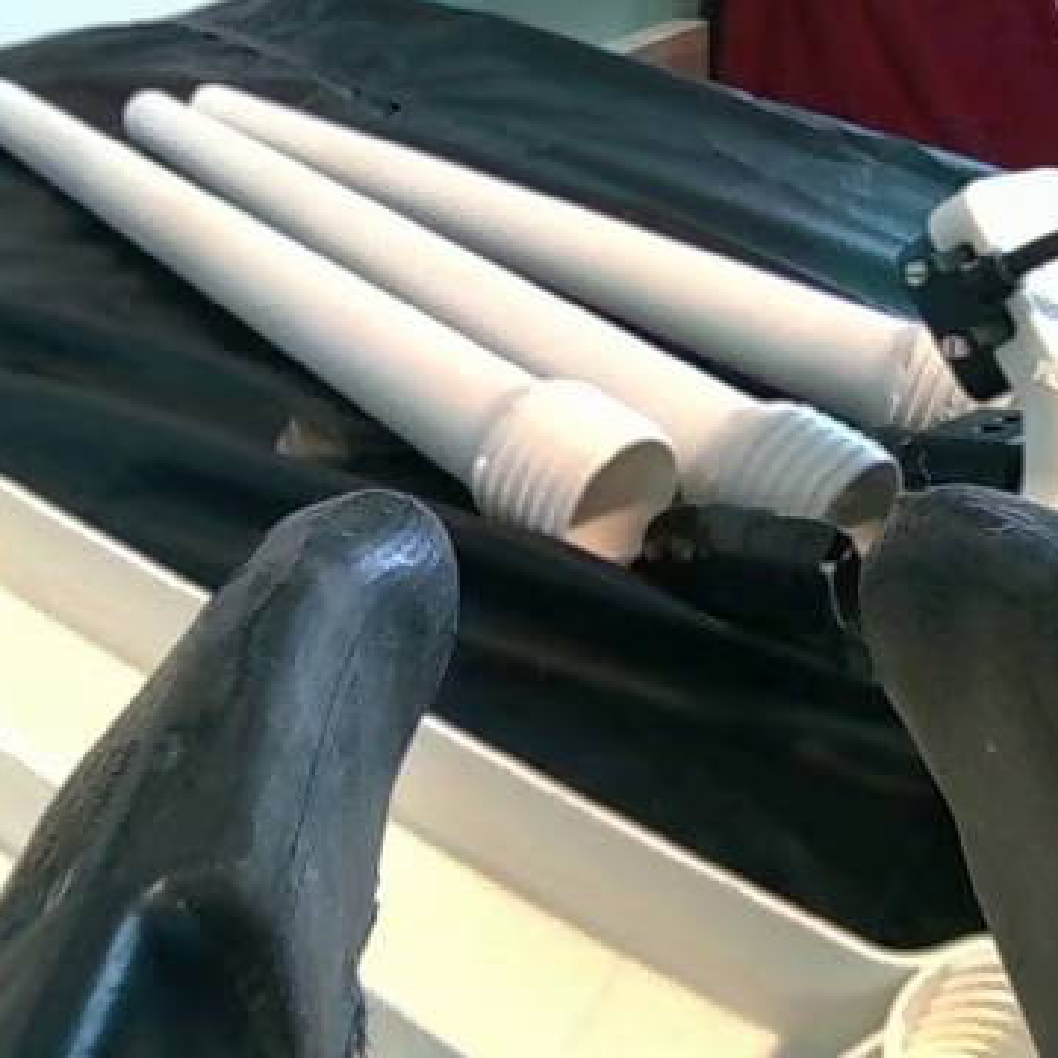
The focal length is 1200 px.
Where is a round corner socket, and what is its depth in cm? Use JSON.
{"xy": [576, 467], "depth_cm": 33.3}
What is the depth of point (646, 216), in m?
0.53
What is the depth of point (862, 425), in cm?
39.4
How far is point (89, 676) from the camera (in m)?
0.28
